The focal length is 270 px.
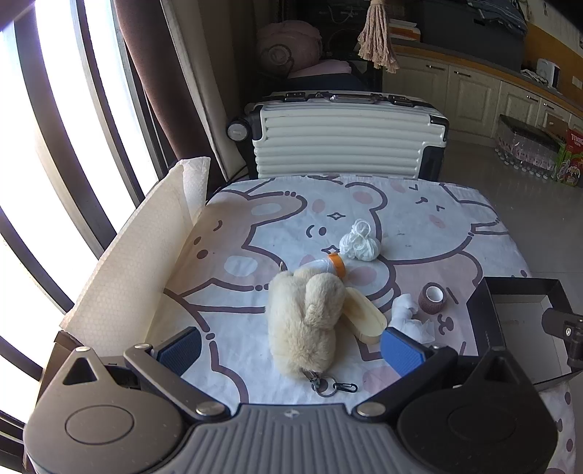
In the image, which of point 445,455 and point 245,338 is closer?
point 445,455

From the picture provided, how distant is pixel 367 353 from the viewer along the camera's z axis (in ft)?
1.061

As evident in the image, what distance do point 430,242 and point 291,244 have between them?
0.804 ft

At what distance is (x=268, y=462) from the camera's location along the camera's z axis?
1.72 inches

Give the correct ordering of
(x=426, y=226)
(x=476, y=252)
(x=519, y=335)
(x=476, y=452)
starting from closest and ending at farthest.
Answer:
(x=476, y=452)
(x=519, y=335)
(x=476, y=252)
(x=426, y=226)

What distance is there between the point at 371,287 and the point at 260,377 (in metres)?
0.199

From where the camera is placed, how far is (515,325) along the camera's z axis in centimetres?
29.8

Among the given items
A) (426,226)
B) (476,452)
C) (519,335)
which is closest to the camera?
(476,452)

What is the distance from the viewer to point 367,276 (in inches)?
15.85

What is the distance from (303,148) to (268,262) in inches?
12.90

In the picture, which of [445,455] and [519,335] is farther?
[519,335]

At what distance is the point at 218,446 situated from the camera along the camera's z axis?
4.7 cm

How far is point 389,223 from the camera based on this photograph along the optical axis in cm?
48.1

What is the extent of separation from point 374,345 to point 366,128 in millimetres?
456

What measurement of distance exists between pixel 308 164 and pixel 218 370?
0.513 m

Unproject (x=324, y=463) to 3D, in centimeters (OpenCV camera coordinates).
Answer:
(0.6, 3.8, 4.4)

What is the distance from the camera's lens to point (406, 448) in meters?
0.046

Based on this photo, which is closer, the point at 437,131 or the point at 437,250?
the point at 437,250

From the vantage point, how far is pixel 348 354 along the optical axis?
1.068 ft

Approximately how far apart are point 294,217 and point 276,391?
0.318 m

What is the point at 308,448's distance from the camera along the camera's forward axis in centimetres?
4.8

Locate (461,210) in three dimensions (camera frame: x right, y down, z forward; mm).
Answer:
(345, -121, 474)

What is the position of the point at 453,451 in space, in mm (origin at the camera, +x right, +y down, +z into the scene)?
(34, 38, 41)
